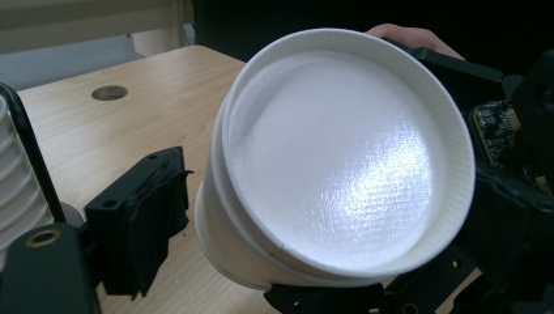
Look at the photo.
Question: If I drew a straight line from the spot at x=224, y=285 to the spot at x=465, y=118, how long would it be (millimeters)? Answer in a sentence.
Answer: In the real scene, the spot at x=224, y=285 and the spot at x=465, y=118 are separated by 196mm, point to point.

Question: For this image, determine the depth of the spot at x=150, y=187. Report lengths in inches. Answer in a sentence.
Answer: In camera coordinates, the spot at x=150, y=187 has a depth of 3.1in.

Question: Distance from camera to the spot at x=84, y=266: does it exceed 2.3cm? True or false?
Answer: true

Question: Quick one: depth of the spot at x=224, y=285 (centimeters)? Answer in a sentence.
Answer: The distance from the camera to the spot at x=224, y=285 is 21.9cm.

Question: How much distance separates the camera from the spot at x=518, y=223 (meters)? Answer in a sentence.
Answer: The spot at x=518, y=223 lies at roughly 0.064m from the camera.

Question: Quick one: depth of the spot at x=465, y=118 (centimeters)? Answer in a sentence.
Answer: From the lens, the spot at x=465, y=118 is about 11.4cm away.

